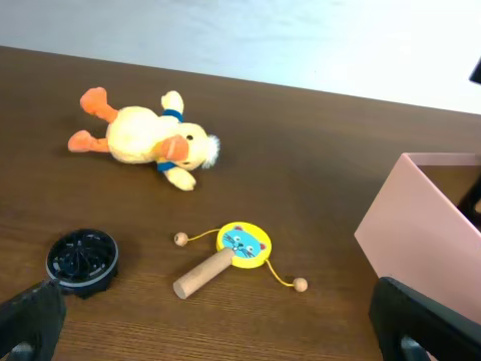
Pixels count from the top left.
Is the duck at [148, 136] located at the right of the gripper, in this picture? Answer in JSON.
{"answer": false}
how far forward along the gripper's axis is the duck at [148, 136] relative to the finger tips
(in millimeters) Answer in JSON.
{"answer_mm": 252}
